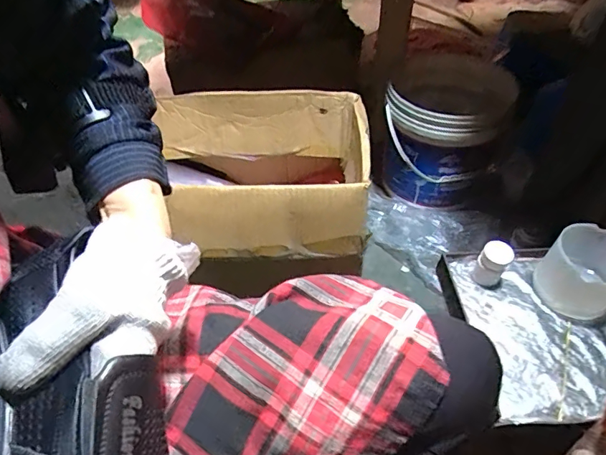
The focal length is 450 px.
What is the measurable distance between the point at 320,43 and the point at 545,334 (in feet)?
2.825

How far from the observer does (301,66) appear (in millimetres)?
1151

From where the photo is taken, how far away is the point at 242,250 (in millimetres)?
682

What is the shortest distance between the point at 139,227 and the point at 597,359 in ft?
1.768

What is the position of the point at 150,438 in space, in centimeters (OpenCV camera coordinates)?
(-8.3, 11.4, 24.3)

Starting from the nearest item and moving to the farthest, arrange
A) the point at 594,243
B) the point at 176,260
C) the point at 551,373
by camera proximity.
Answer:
the point at 176,260 < the point at 551,373 < the point at 594,243

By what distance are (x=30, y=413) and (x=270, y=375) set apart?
15.2cm

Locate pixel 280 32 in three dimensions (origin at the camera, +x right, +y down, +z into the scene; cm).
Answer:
(-5.9, -49.8, 115.6)

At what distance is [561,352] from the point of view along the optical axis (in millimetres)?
548

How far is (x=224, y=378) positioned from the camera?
1.081 feet

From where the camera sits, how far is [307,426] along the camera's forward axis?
318 mm

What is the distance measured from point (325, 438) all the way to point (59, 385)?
17.8cm

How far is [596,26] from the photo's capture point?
0.734m

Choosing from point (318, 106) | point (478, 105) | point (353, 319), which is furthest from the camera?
point (478, 105)

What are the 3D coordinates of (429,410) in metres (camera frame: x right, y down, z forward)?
(0.086, 0.124, 0.310)

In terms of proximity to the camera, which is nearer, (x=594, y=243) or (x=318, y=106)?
(x=594, y=243)

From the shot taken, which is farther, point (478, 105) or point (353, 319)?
point (478, 105)

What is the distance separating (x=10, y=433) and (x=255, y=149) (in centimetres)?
70.9

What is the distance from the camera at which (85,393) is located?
0.224 m

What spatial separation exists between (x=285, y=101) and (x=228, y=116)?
0.116 m

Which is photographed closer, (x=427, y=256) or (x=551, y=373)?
(x=551, y=373)

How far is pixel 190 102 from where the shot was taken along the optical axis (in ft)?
2.857

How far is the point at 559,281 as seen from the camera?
0.562m
